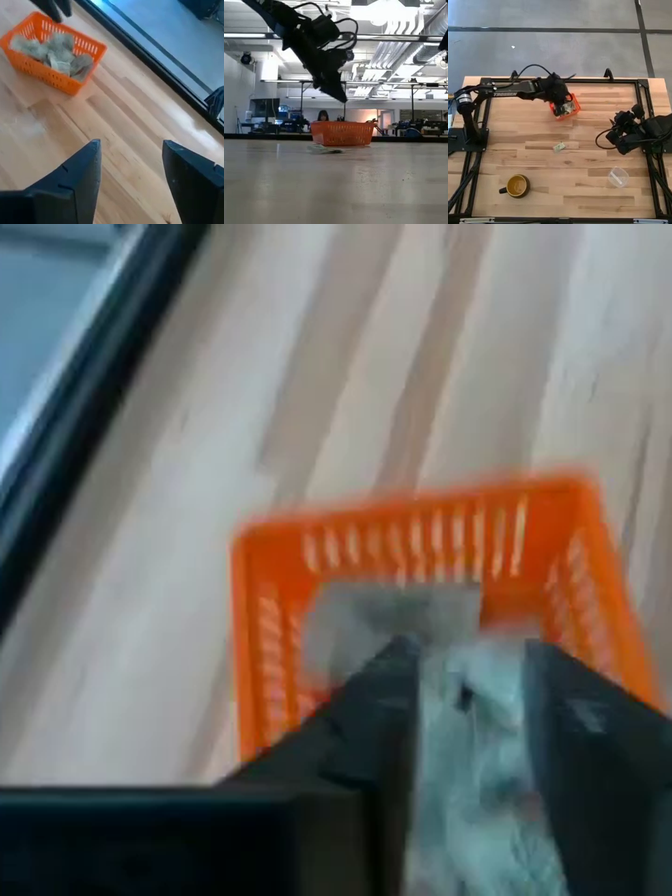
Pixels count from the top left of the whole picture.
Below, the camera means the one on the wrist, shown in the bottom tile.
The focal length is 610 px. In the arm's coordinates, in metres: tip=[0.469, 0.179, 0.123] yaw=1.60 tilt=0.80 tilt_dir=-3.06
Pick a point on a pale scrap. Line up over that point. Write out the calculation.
Pale scrap: pixel (473, 777)
Where the gripper would land: (475, 745)
Offset right in the image ≈ -0.001 m
Offset up in the image ≈ -0.009 m
Image right, in the arm's axes = (cos(yaw), sin(yaw)) = (cos(1.60), sin(1.60)) = (-0.029, 1.000)
Image up, in the arm's axes = (-sin(yaw), cos(yaw)) = (-1.000, -0.029)
Move = offset right * image right + offset up * image up = -0.001 * (-0.029, 1.000) + (-0.009) * (-1.000, -0.029) = (0.009, -0.001) m
Target = tip + move = (0.469, 0.179) + (0.009, -0.001) = (0.478, 0.178) m
Length of the move = sqrt(0.009^2 + (-0.001)^2) = 0.009 m
Lined up before moving (within 0.02 m)? 0.009 < 0.02, so yes
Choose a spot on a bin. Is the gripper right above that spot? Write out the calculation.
Bin: pixel (415, 540)
Where the gripper would land: (475, 745)
Offset right in the image ≈ -0.018 m
Offset up in the image ≈ 0.064 m
Image right, in the arm's axes = (cos(yaw), sin(yaw)) = (cos(1.60), sin(1.60)) = (-0.029, 1.000)
Image up, in the arm's axes = (-sin(yaw), cos(yaw)) = (-1.000, -0.029)
Move = offset right * image right + offset up * image up = -0.018 * (-0.029, 1.000) + 0.064 * (-1.000, -0.029) = (-0.063, -0.020) m
Target = tip + move = (0.469, 0.179) + (-0.063, -0.020) = (0.406, 0.159) m
Length of the move = sqrt((-0.063)^2 + (-0.020)^2) = 0.066 m
Lined up (within 0.02 m)? 0.066 >= 0.02, so no
